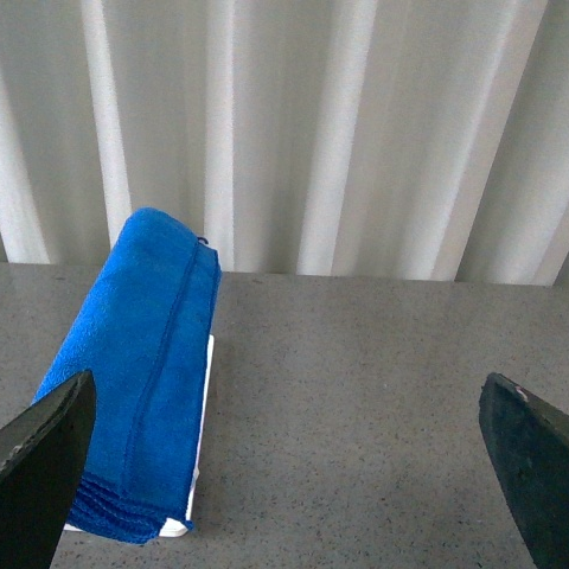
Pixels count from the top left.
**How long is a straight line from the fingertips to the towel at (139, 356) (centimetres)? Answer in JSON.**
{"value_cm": 23.9}

